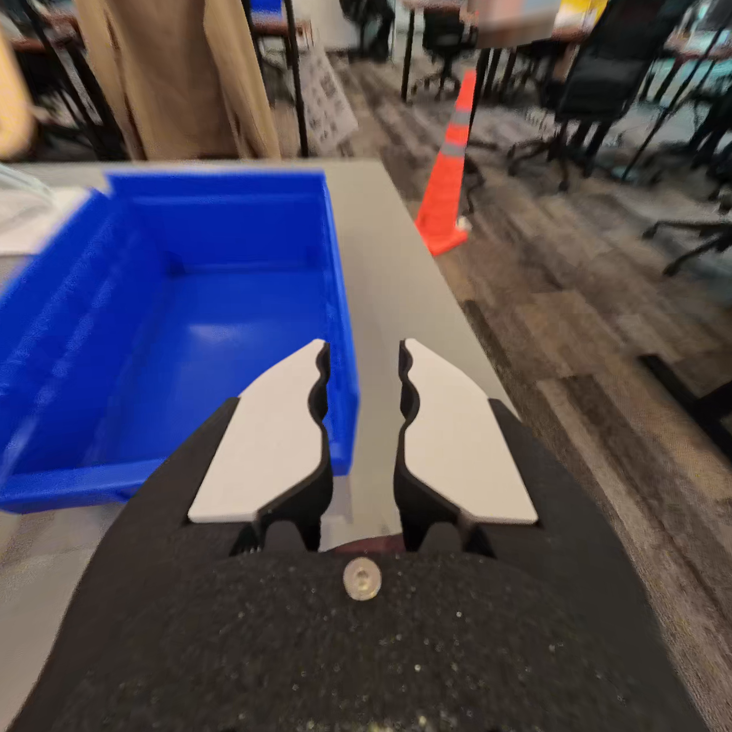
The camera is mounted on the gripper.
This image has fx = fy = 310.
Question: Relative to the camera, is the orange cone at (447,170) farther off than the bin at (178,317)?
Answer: yes

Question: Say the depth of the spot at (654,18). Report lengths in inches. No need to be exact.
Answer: 65

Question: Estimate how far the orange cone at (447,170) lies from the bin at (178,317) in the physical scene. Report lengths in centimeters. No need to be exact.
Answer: 160

